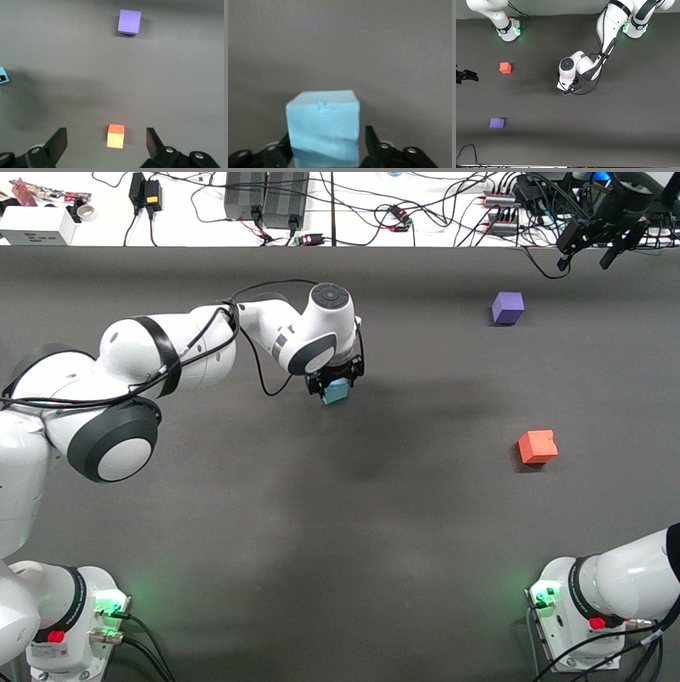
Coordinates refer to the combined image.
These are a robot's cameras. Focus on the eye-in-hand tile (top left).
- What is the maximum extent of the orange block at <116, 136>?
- roughly 86mm
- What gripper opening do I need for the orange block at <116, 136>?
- roughly 61mm
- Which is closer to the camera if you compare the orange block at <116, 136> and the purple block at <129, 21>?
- the purple block
